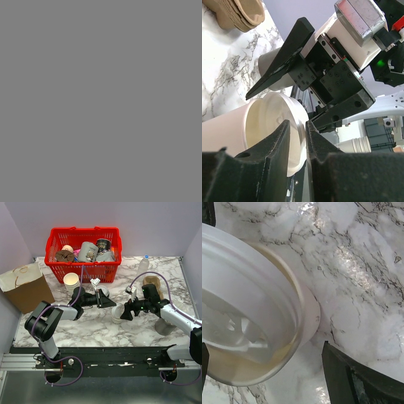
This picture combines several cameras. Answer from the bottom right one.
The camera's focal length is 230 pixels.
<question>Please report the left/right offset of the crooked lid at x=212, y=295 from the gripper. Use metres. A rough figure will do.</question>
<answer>0.02 to the left</answer>
